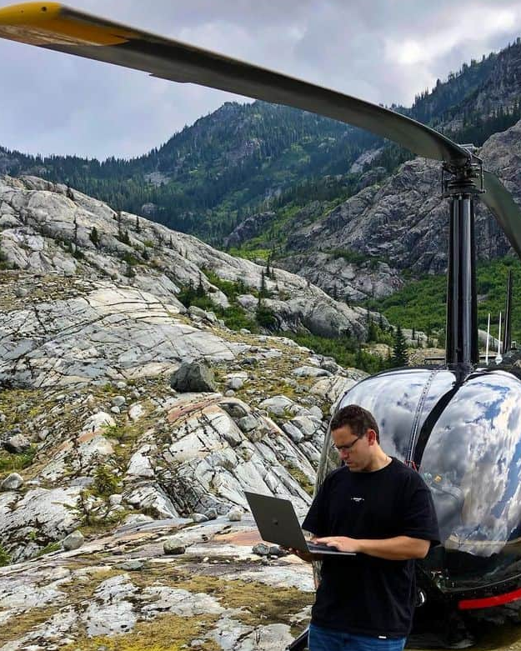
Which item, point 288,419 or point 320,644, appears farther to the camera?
point 288,419

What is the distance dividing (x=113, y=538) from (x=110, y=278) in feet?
104

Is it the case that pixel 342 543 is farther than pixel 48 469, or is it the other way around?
pixel 48 469

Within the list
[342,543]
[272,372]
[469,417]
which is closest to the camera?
[342,543]

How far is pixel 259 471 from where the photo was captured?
51.4ft

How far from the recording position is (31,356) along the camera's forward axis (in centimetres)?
2413

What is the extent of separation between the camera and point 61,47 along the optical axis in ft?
9.61

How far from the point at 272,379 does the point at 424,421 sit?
58.5ft

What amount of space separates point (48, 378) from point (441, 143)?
20.0 metres

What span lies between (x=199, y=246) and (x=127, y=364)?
55.9 m

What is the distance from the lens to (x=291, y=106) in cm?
400

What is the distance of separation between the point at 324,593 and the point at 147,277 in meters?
46.1

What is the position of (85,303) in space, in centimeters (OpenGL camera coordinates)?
(-701, 78, -2736)

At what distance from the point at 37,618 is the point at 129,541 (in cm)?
318

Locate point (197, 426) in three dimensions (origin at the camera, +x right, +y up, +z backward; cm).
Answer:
(-156, -258, -1657)

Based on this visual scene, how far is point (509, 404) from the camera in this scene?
4.32 metres

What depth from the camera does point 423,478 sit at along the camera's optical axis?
3.93 meters

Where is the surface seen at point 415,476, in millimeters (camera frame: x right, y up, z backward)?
(811, -789, -3304)

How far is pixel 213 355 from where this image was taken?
80.9 feet

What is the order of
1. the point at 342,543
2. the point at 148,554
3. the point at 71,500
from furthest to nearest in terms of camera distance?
the point at 71,500, the point at 148,554, the point at 342,543

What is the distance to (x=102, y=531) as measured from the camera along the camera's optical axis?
12010mm

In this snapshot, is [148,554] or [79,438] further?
[79,438]

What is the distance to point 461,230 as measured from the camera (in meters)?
5.43
